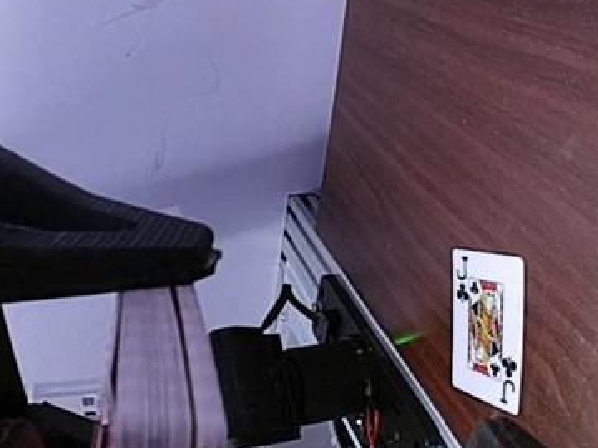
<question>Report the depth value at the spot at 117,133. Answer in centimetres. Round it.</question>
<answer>50</answer>
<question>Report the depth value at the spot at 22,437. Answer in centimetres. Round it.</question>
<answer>10</answer>
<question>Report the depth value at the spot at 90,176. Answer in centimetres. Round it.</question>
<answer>52</answer>
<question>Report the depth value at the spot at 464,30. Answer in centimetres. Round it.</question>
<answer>30</answer>
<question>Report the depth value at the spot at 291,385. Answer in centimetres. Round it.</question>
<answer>40</answer>
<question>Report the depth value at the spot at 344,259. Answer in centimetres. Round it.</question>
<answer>48</answer>
